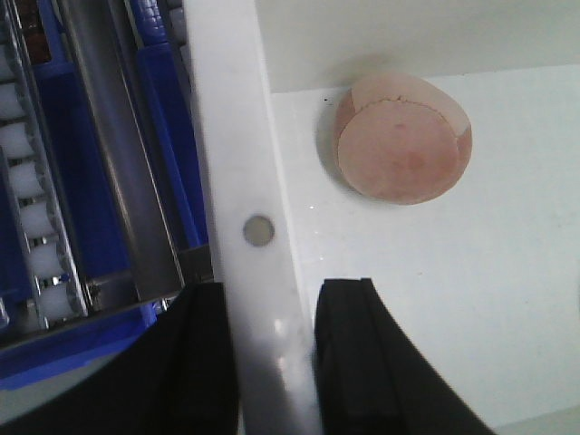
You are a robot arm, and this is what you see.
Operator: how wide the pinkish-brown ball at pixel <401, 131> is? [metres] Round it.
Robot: 0.09
